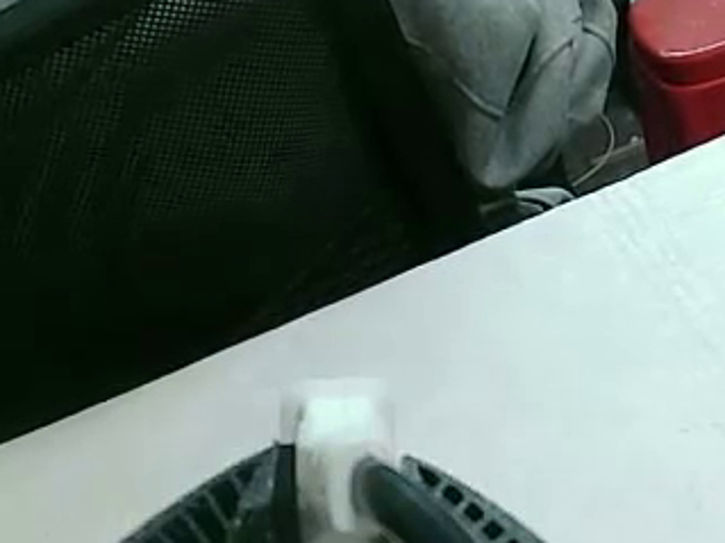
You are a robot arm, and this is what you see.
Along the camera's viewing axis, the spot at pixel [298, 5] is 53.5 cm out.
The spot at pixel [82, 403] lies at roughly 66.7 cm from the camera.
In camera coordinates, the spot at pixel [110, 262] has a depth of 59.3 cm.
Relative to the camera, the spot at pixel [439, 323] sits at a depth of 44.7 cm.
